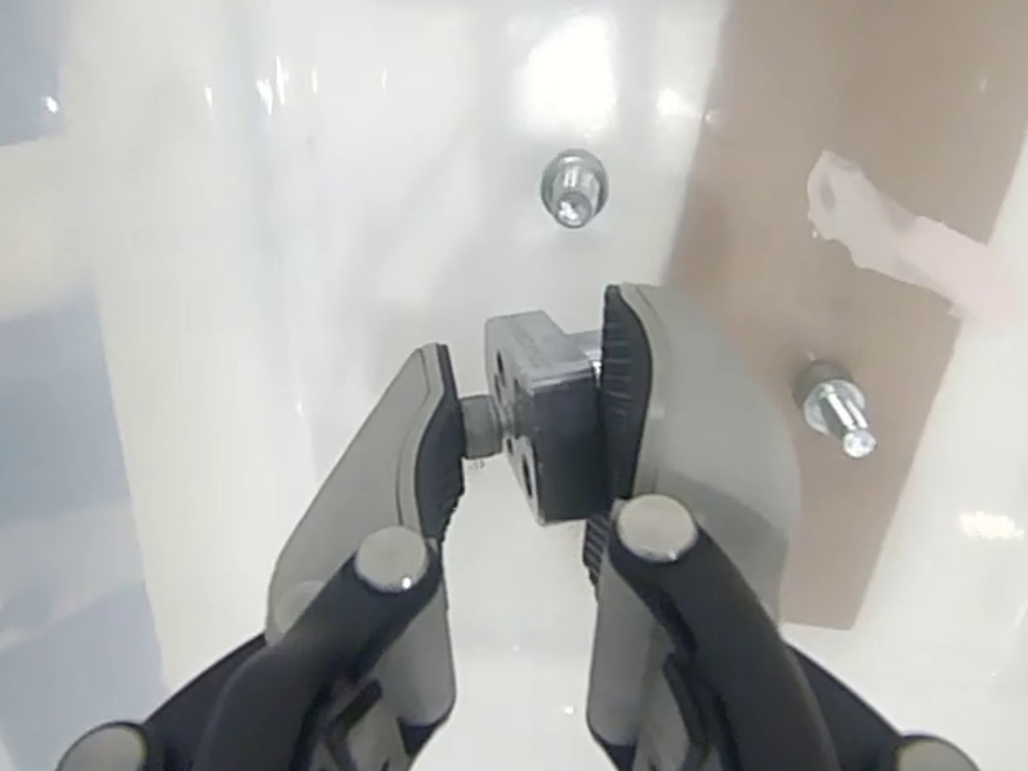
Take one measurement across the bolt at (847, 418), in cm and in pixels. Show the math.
Physical size ~ 2.0 cm
Edge pixels: (803, 374), (876, 447)
Size in pixels = sqrt((876 - 803)**2 + (447 - 374)**2) = 103 px
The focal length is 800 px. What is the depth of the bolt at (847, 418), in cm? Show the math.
Depth = focal length * physical size / size in pixels = 800 * 2.0 / 103 = 15.5 cm
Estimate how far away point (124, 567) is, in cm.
19.4
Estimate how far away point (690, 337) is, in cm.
11.3
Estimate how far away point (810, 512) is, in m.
0.182
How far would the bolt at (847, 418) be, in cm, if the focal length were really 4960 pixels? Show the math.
Depth = focal length * physical size / size in pixels = 4960 * 2.0 / 103 = 96.3 cm
